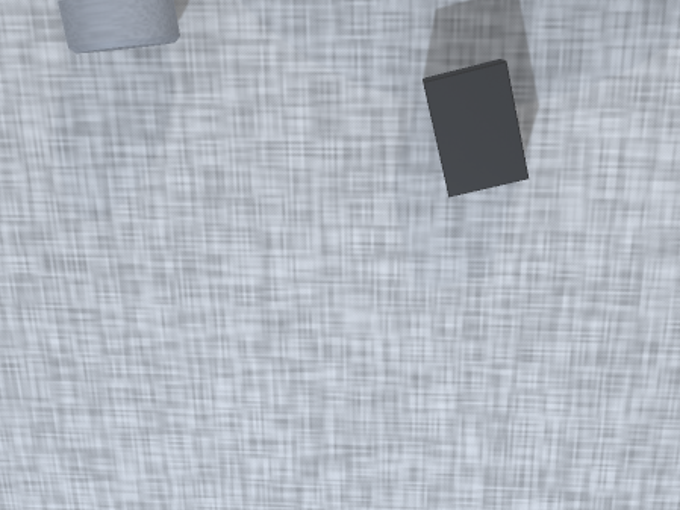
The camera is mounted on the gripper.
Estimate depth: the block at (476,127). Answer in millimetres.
around 210 mm
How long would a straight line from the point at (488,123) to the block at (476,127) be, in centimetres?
around 0.4 cm
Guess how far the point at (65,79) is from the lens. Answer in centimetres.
around 23.8 cm
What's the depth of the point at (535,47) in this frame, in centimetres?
around 22.1 cm
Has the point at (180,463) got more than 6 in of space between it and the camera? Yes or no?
yes
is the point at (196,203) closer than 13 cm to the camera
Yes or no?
no
